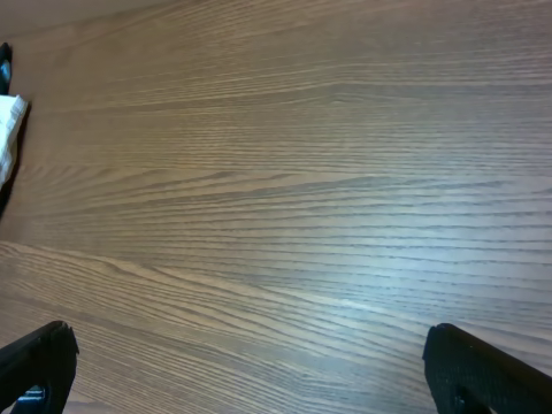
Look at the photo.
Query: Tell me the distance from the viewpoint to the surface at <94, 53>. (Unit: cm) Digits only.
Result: 56.3
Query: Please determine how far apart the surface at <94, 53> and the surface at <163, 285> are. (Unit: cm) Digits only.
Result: 39.2
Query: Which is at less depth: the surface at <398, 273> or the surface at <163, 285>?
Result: surface at <398, 273>
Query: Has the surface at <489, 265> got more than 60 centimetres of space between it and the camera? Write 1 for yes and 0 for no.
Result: 0
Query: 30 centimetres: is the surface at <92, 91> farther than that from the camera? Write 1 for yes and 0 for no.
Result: 1
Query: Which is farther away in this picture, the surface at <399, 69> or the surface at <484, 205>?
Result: surface at <399, 69>
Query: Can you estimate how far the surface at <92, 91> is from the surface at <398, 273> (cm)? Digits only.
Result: 49.6
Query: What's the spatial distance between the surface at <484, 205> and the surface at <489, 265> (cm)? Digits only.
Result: 5.1
